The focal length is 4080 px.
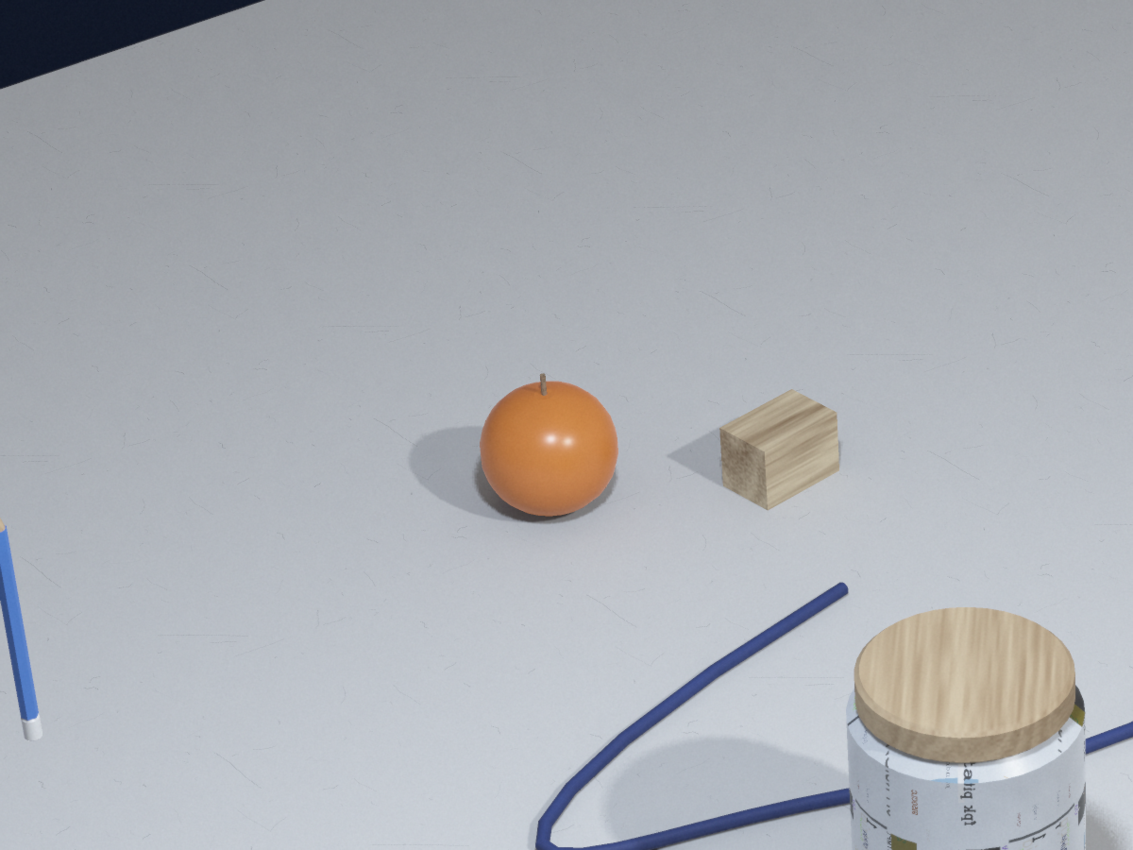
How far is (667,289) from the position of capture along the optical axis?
199.8cm

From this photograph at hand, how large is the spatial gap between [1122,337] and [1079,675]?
27.3 centimetres

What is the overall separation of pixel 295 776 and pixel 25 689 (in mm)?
165

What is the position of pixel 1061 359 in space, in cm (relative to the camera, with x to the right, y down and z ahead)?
(23.3, -3.1, 191.6)

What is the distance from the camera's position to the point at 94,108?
2205 mm

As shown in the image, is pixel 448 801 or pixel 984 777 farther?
pixel 448 801

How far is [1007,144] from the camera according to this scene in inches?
82.56

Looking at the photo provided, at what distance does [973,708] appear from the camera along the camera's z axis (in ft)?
4.873

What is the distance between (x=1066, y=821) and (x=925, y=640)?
0.084 m

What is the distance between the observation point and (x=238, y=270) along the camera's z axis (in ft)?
6.705

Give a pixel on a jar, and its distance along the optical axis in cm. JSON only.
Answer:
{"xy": [966, 737], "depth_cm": 147.4}

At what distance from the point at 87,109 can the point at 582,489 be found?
517 mm

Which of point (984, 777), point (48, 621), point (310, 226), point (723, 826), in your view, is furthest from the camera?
point (310, 226)

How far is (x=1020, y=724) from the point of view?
1.477 m

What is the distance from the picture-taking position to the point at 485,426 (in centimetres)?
182.2

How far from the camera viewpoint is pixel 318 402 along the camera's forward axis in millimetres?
1931

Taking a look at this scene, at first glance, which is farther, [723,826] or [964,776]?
[723,826]

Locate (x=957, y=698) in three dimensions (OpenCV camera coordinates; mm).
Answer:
(143, 100, 1491)
